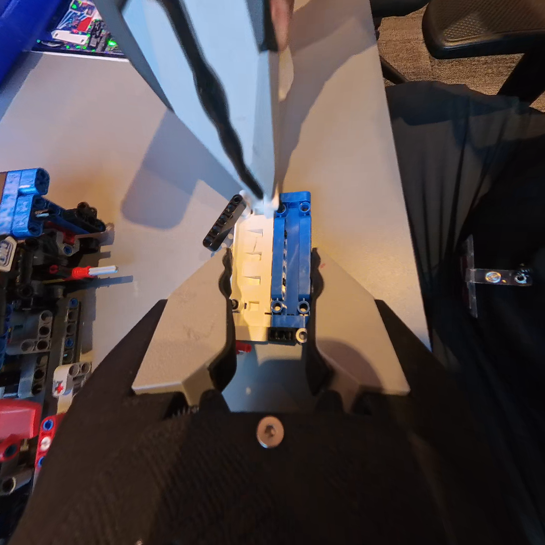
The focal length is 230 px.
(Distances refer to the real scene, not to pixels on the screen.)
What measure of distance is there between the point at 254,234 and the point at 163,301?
74 millimetres

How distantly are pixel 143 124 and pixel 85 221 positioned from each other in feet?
0.329

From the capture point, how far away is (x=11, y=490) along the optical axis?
109 millimetres

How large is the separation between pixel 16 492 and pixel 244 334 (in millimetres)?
137

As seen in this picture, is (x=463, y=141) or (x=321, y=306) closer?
(x=321, y=306)

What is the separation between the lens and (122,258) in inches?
6.24

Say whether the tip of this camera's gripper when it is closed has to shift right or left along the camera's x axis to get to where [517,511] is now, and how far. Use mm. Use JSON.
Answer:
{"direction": "right", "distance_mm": 205}

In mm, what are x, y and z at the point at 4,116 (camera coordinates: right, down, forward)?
(-225, -131, 192)

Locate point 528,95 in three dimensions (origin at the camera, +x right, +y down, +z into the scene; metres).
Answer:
(0.331, -0.229, 0.296)

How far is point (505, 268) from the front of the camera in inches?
7.66

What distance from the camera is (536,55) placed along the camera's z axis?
0.259m

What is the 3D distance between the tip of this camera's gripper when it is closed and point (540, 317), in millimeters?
210

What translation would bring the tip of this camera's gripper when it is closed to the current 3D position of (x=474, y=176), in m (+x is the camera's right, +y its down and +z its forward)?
(0.233, -0.096, 0.112)

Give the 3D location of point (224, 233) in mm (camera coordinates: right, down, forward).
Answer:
(-30, -24, 143)

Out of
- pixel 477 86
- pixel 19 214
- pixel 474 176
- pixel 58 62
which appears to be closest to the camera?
pixel 19 214

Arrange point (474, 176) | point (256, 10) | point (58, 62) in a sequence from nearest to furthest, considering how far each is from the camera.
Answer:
point (256, 10) → point (58, 62) → point (474, 176)

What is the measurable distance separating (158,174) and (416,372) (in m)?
0.196

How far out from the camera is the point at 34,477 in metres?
0.118

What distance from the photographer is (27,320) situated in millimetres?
130

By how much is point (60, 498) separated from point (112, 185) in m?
0.187

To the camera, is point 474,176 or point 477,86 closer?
point 474,176

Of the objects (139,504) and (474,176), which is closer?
(139,504)

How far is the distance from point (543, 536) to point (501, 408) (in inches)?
3.55

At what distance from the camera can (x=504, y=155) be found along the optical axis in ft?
0.851

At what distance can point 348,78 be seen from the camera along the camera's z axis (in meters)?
0.187

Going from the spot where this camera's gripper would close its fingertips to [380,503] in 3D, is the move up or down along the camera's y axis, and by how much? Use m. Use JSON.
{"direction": "down", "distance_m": 0.056}

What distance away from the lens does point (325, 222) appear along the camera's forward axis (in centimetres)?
15.9
